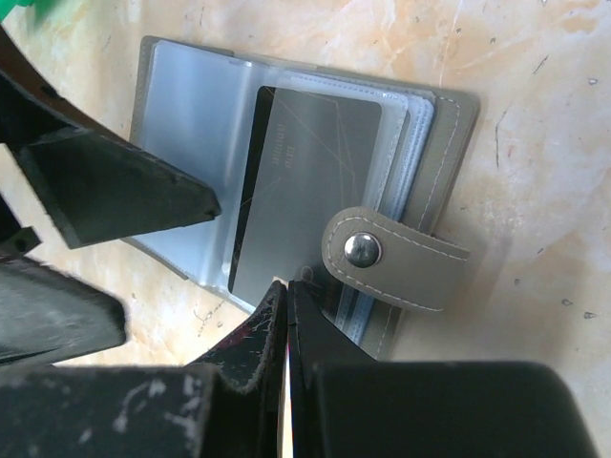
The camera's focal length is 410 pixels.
object length the strap at <412, 277>:
40mm.
depth reading for the strap at <412, 277>:
116mm.
width (the strap at <412, 277>):
22mm.
viewer distance to the dark card at <314, 156>:
145mm.
